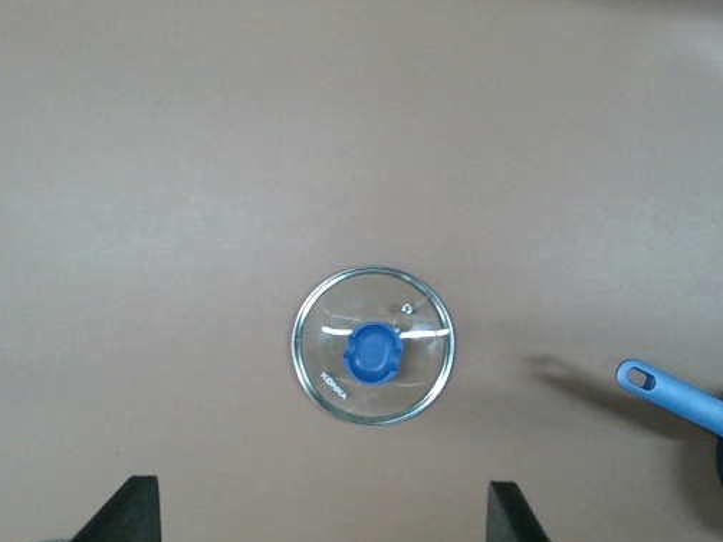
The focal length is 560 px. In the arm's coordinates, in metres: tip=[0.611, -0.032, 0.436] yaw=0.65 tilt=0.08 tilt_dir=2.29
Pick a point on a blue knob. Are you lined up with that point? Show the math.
Blue knob: pixel (372, 354)
Spot straight below the gripper: (352, 363)
Error right in the picture: about 0.020 m
Error up in the picture: about 0.008 m
Picture right, in the arm's axes = (cos(yaw), sin(yaw)) = (cos(0.65), sin(0.65)) = (0.796, 0.605)
Picture up, in the arm's axes = (-sin(yaw), cos(yaw)) = (-0.605, 0.796)
Move = error right * picture right + error up * picture up = 0.020 * (0.796, 0.605) + 0.008 * (-0.605, 0.796) = (0.011, 0.018) m
Target = tip + move = (0.611, -0.032) + (0.011, 0.018) = (0.622, -0.014) m
Length of the move = sqrt(0.011^2 + 0.018^2) = 0.021 m
Lined up (within 0.02 m)? 0.021 >= 0.02, so no
